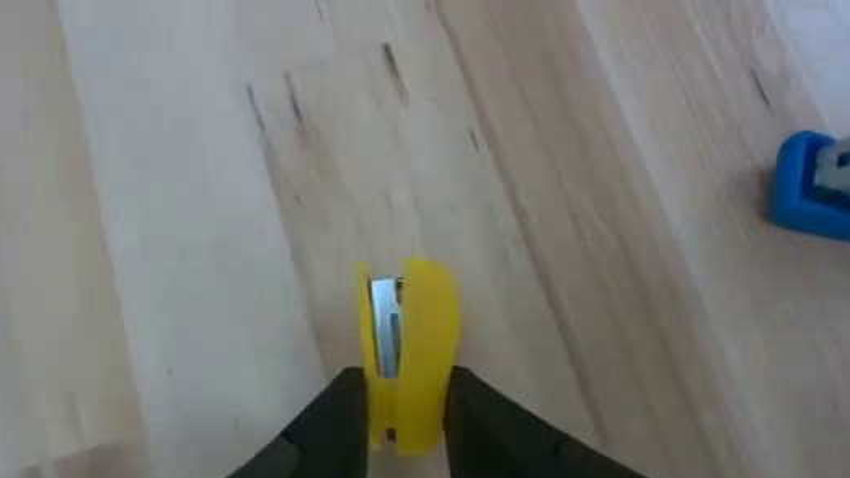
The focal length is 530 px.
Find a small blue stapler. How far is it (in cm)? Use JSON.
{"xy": [827, 168], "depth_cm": 10.6}
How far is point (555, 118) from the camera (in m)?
0.13
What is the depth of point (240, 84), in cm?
13.6
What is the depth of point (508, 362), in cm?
12.0
